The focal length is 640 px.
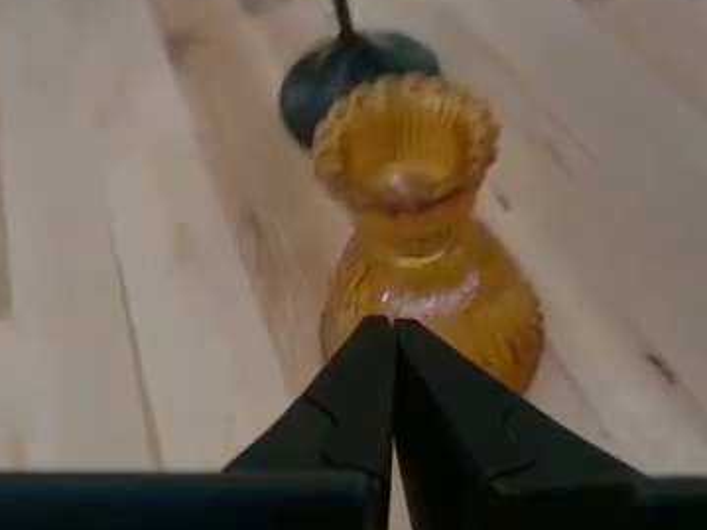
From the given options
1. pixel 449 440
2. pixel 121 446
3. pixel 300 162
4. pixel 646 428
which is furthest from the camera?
pixel 300 162

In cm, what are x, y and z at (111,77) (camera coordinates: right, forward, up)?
(-11.7, 30.2, 9.0)

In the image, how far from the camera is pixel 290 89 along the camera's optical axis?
26.1cm

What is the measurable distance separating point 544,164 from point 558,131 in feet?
0.055

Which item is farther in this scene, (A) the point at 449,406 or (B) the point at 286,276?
(B) the point at 286,276

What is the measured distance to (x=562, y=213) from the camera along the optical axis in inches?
8.67

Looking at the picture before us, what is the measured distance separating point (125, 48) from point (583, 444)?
309 millimetres

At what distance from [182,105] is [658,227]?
19.9 cm

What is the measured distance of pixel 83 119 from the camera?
289mm

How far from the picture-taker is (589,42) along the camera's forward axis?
26.1 cm

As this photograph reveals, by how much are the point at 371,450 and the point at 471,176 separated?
78 mm

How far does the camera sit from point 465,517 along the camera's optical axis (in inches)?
2.64

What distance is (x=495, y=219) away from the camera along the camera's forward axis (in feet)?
0.734

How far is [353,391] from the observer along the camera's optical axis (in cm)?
7.8

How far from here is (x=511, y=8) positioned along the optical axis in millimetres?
281

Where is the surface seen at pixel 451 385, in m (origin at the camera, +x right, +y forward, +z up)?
(0.012, 0.081, -0.015)

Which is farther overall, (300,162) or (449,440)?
(300,162)

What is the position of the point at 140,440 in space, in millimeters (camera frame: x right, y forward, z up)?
(-66, 201, -54)

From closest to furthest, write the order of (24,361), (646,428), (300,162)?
(646,428), (24,361), (300,162)

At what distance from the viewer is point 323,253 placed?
228 millimetres

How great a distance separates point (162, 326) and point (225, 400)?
0.126 ft

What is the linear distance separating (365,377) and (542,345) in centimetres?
12.5

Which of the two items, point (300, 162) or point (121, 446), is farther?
point (300, 162)
